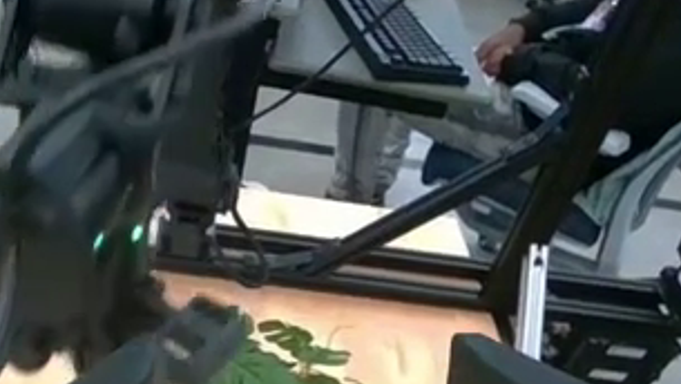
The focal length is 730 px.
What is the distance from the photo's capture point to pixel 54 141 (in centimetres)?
26.9

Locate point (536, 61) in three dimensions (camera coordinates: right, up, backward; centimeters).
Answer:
(42.2, 28.5, -168.9)

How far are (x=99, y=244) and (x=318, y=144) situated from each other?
2.493 metres

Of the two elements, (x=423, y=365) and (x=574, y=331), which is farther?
(x=574, y=331)

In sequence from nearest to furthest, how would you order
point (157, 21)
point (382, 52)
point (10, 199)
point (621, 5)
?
1. point (10, 199)
2. point (157, 21)
3. point (621, 5)
4. point (382, 52)

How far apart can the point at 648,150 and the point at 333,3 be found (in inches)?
28.71

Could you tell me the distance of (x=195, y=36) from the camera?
304mm

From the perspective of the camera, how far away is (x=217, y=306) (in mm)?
397

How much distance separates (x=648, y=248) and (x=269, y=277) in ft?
8.212

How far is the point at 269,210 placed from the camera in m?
0.895

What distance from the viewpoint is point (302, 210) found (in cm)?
91.2

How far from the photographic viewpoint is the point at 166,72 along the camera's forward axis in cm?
30.0

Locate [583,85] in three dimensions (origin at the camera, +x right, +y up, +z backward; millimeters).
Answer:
(225, 99, -728)

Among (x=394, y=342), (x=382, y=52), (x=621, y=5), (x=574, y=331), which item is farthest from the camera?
(x=382, y=52)

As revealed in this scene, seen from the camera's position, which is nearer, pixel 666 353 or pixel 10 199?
pixel 10 199

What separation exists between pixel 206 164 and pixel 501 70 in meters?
1.233

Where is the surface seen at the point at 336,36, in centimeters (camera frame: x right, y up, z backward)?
(-1.4, 27.1, -129.8)

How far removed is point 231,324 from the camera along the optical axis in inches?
15.29

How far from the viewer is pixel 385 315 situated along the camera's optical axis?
0.818m

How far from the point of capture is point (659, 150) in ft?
5.220

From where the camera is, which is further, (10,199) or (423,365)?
(423,365)

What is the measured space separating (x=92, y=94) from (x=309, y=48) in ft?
3.225

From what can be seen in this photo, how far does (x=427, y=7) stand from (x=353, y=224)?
0.647m
